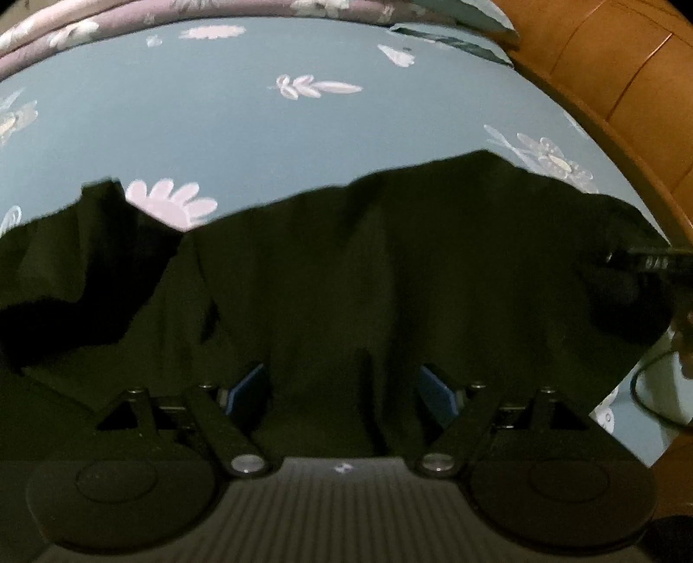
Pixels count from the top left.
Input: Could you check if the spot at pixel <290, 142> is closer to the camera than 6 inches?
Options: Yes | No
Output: No
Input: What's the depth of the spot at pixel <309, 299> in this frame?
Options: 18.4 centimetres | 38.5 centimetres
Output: 18.4 centimetres
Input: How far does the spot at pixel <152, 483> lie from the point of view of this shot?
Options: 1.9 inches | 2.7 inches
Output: 1.9 inches
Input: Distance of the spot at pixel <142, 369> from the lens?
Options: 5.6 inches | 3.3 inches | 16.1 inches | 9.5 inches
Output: 5.6 inches
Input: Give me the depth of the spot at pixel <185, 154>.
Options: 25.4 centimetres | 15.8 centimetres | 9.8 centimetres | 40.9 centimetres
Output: 25.4 centimetres
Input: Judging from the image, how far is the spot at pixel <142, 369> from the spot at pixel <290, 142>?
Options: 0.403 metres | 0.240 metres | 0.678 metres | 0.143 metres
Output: 0.240 metres
